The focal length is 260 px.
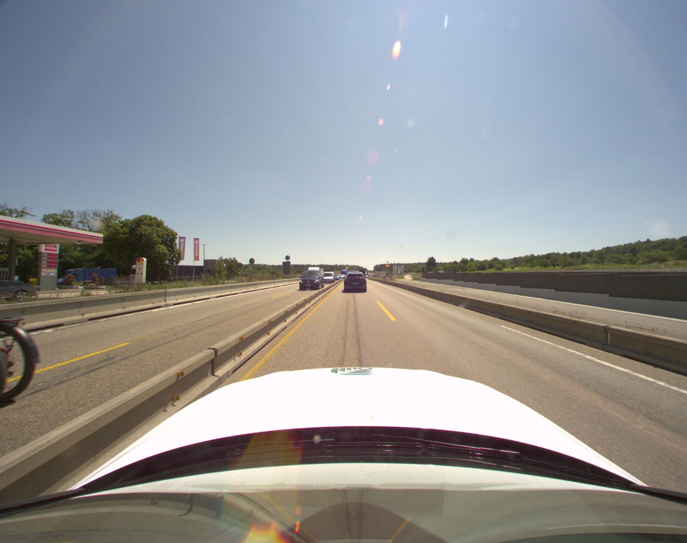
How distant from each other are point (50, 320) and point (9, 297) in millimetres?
381

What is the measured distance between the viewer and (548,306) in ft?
109

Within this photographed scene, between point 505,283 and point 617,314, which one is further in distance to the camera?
point 505,283

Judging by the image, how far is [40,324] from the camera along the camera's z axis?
8.99 ft

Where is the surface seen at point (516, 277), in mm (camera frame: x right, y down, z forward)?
(39010, 1807, 59477)

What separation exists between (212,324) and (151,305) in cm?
573

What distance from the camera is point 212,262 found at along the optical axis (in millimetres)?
50650

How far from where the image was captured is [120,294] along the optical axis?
9.98 metres

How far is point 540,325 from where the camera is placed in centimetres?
715

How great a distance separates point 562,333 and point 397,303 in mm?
6929

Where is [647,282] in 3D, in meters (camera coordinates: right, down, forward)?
(37.96, 1.58, 32.59)

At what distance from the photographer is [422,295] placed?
18099 mm

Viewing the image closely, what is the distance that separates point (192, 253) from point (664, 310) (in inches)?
2677

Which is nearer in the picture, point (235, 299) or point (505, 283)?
point (235, 299)

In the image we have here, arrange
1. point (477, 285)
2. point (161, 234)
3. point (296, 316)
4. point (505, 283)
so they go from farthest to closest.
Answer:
point (477, 285), point (505, 283), point (161, 234), point (296, 316)

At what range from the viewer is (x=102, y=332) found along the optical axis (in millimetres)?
2863

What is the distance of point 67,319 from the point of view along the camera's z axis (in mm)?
2645

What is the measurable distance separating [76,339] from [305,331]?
4355 mm

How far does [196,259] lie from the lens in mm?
46504

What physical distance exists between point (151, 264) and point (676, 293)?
70183 mm

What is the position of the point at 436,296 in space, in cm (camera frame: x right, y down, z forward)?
(547, 162, 1587)

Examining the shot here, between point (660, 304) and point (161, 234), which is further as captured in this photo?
point (161, 234)

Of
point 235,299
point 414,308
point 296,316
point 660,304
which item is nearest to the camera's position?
point 296,316
